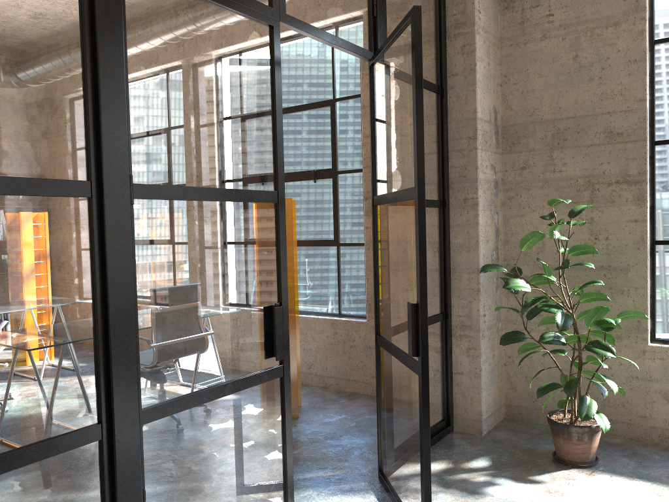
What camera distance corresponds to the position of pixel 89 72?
1.78 metres

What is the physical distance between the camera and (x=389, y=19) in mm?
3305

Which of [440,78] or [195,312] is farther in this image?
[440,78]

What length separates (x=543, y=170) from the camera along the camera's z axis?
13.0 ft

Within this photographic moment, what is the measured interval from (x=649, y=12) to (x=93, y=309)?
3650 mm

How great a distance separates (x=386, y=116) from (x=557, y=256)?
5.91ft

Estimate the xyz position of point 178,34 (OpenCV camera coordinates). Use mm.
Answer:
(-557, -772, 2071)

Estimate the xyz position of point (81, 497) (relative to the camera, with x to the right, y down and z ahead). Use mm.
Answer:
(-772, 751, 1768)

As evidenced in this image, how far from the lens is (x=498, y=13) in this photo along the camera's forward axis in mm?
4090

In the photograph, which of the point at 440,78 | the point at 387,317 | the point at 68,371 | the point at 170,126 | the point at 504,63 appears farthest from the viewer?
the point at 504,63

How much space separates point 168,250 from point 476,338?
2.44 metres

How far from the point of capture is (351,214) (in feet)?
16.3

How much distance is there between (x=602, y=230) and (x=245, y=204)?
254cm

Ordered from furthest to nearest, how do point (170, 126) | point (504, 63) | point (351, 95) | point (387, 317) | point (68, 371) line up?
point (351, 95) > point (504, 63) > point (387, 317) > point (170, 126) > point (68, 371)

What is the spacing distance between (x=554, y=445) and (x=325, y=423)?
1.56 metres

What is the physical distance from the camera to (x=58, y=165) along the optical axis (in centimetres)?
171

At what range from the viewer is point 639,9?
11.8ft

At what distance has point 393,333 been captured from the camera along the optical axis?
2.87m

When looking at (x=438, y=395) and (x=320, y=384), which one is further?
(x=320, y=384)

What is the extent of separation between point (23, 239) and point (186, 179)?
624 mm

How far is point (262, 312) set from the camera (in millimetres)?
2439

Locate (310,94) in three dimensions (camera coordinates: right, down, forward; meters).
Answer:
(-0.22, -1.40, 5.17)

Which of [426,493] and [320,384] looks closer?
[426,493]
